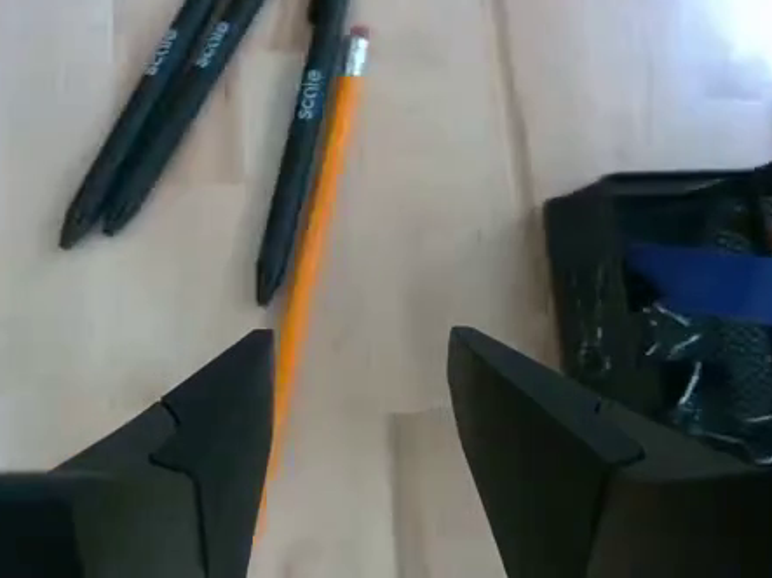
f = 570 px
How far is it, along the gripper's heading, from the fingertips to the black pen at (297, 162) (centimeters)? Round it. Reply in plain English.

Only counting the approach direction, the black pen at (297, 162) is forward of the fingertip plane by 10 centimeters.

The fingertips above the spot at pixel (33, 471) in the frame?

Yes.

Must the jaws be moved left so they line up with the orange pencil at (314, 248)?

Yes

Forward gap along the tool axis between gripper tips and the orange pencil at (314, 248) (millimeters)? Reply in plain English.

Along where the gripper points, the separation between its tips and the orange pencil at (314, 248) is 86 millimeters.

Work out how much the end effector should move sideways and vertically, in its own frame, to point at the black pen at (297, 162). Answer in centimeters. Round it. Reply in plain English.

The sideways and vertical offset from the gripper's axis to the black pen at (297, 162) is 2 centimeters to the left and 2 centimeters up.

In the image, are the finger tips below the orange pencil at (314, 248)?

Yes.

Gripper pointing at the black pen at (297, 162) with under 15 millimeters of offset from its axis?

No

